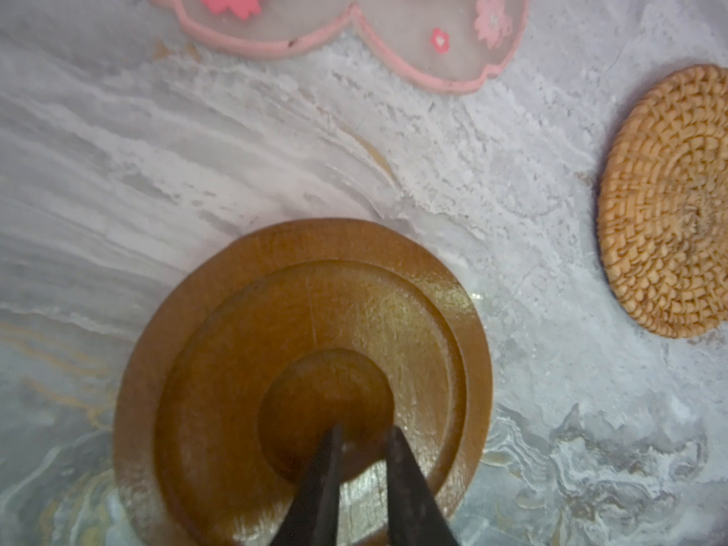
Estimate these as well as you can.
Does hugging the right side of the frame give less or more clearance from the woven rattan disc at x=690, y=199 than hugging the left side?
Less
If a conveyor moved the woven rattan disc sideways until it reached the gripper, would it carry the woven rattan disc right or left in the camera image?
Left
